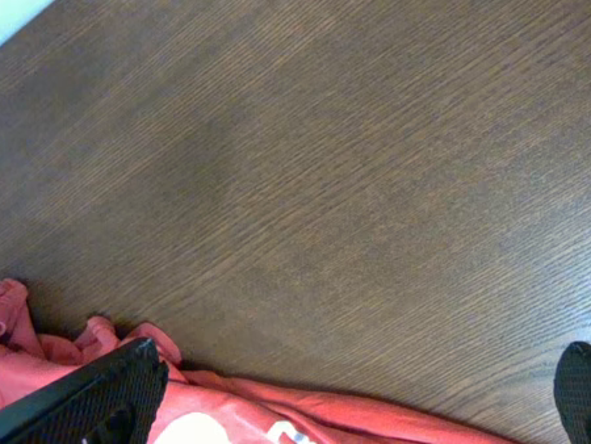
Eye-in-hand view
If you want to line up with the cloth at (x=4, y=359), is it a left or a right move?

left

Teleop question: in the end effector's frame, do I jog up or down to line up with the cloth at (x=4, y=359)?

down

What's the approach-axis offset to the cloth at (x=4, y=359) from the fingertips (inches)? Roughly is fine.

6

